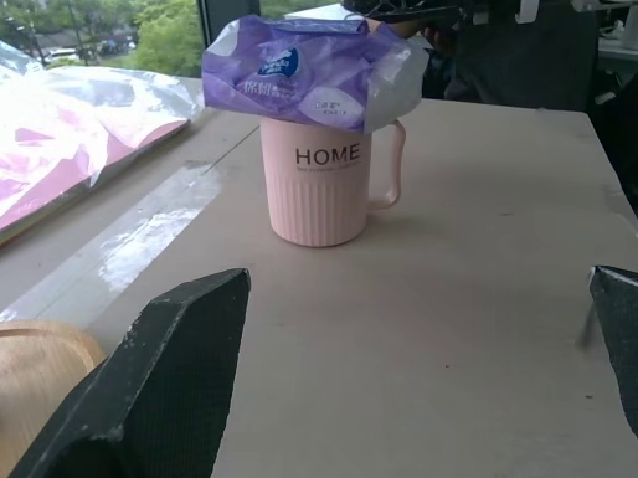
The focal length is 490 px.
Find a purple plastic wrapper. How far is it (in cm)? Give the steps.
Position in the image: (314, 72)
Edges: (206, 51), (419, 85)
Size in pixels = sqrt((419 - 206)**2 + (85 - 51)**2) = 216 px
Actual size ~ 13.5 cm
Distance from the camera = focal length * actual size / size in pixels = 490 * 13.5 / 216 = 30.6 cm
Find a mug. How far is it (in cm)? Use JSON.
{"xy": [317, 166], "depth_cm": 32.3}
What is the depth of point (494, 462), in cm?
21.8
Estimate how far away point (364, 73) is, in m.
0.28
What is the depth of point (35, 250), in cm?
35.6
